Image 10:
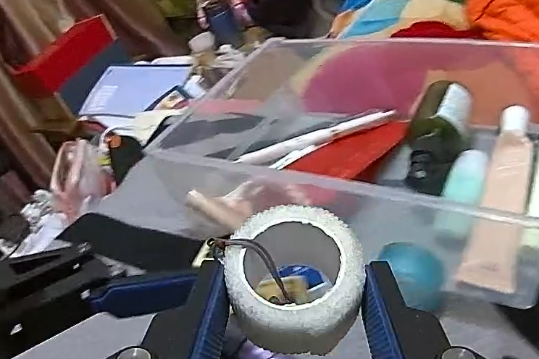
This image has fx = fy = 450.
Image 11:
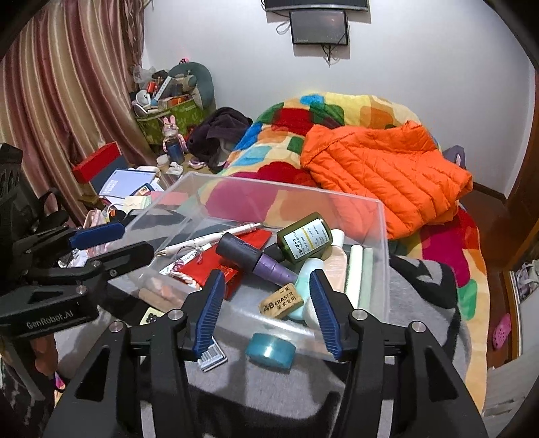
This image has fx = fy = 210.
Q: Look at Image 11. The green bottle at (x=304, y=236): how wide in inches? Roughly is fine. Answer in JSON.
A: {"value_in": 2}
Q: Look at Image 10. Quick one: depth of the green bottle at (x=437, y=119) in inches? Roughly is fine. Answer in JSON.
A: {"value_in": 11}
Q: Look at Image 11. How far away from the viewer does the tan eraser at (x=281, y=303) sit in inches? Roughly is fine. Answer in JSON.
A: {"value_in": 7}
